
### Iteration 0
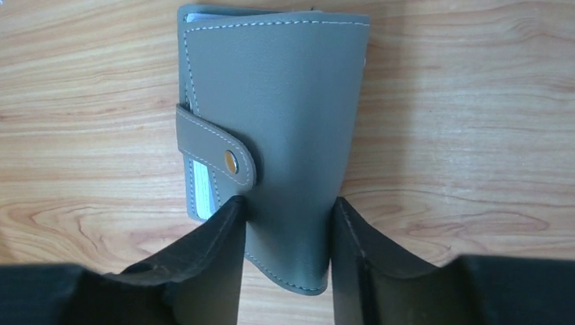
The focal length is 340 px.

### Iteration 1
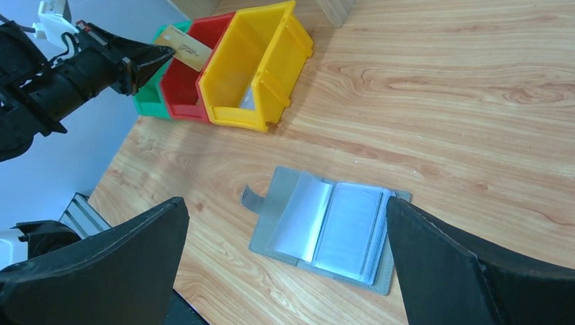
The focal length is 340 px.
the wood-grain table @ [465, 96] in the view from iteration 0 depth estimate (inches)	5.0
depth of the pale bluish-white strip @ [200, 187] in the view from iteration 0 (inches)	6.3

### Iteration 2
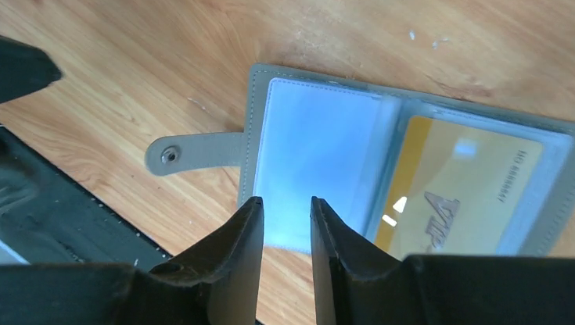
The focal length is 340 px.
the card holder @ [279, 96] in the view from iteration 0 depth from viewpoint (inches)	4.5
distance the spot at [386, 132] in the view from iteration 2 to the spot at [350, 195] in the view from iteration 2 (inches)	1.5
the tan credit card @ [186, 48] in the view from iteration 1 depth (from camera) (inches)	22.1
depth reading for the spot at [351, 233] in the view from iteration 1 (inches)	13.2
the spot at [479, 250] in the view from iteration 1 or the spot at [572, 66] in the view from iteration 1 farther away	spot at [572, 66] in the view from iteration 1
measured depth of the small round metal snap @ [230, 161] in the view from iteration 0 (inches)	5.2
